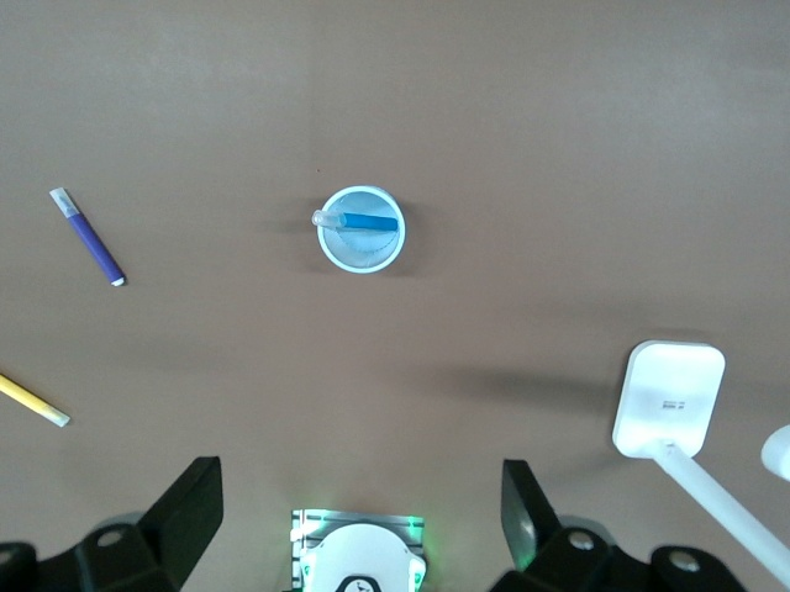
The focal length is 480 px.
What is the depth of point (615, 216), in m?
0.581
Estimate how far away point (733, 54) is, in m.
0.530
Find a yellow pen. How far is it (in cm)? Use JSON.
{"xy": [9, 387], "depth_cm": 64.6}
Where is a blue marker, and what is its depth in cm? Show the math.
Location: (78, 221)
Endpoints: (56, 189), (121, 285)
Size in the image = sqrt((121 - 56)^2 + (285 - 189)^2) = 116 px
True size ≈ 13.7 cm
Depth = focal length * true size / size in the image = 480 * 13.7 / 116 = 56.7 cm
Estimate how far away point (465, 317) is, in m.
0.619
